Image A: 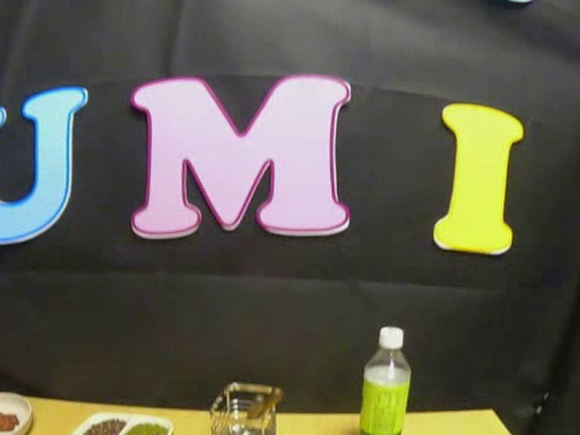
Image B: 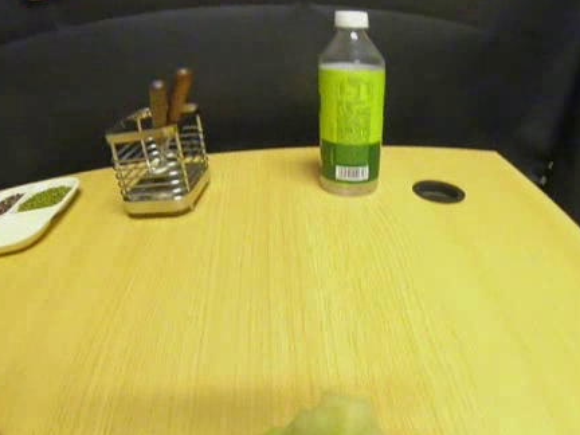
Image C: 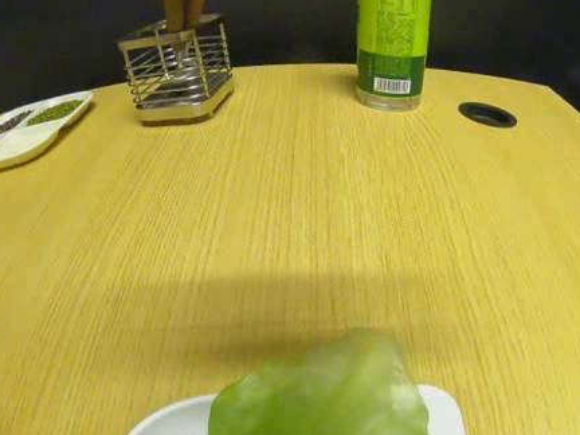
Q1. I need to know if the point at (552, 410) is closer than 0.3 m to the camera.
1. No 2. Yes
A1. 2

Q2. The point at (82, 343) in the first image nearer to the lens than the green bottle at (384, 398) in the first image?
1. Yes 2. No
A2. 2

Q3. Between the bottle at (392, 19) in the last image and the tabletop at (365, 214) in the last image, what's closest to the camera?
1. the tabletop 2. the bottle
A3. 1

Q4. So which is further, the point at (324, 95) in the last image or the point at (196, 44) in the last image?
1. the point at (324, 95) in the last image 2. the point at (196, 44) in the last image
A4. 1

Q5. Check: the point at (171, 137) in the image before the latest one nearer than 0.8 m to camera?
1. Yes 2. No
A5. 1

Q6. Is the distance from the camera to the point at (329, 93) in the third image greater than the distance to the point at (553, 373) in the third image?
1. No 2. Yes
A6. 2

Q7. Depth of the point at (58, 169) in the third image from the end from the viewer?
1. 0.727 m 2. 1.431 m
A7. 1

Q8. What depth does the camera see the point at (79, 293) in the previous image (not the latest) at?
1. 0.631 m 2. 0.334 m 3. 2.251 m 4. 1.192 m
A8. 2

